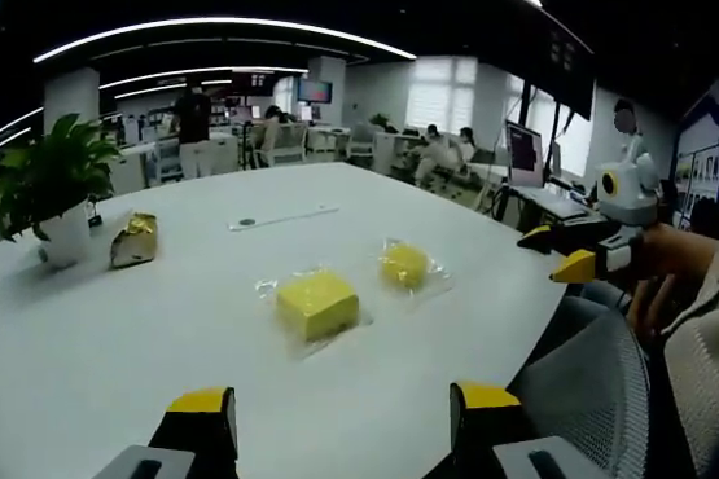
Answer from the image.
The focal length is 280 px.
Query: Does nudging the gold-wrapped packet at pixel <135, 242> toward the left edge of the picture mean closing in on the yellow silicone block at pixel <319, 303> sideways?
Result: no
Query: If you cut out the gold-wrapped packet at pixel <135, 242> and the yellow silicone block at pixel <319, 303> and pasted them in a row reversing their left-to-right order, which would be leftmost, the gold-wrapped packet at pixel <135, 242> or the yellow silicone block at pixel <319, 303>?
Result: the yellow silicone block
